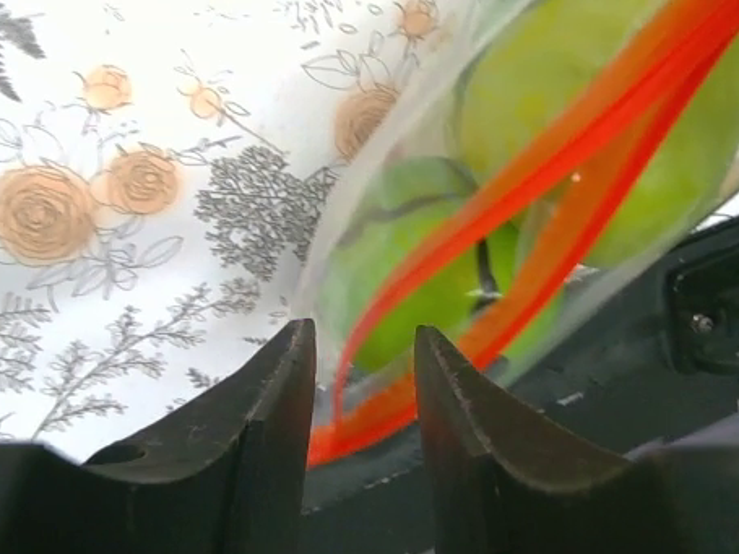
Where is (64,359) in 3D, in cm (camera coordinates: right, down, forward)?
(-13.0, 3.5, 27.0)

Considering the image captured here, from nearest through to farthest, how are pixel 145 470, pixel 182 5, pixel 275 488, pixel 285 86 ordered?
pixel 145 470
pixel 275 488
pixel 182 5
pixel 285 86

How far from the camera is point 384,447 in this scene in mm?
336

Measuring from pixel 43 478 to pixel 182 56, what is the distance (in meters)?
0.25

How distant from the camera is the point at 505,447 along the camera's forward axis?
78 millimetres

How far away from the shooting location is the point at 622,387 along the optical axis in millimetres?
384

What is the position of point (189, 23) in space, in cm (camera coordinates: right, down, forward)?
(-7.4, -10.3, 25.6)

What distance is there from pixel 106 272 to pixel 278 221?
3.01 inches

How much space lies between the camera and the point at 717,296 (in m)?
0.39

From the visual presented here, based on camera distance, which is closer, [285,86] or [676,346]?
[285,86]

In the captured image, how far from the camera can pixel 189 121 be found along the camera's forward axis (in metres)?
0.27

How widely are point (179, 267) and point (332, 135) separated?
90 millimetres

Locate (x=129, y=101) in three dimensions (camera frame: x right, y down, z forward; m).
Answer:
(-0.097, -0.071, 0.255)

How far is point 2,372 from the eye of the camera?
0.26 metres

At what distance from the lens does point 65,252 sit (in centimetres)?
26.1

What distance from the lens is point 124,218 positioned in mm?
265

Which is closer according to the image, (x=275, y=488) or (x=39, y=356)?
(x=275, y=488)

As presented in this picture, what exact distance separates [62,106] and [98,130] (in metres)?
0.02

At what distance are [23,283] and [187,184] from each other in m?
0.08

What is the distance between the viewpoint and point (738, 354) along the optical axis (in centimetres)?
40.6

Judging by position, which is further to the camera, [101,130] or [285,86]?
[285,86]

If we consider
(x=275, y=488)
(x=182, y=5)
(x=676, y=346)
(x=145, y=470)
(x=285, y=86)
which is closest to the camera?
(x=145, y=470)

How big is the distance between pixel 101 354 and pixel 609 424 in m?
0.29
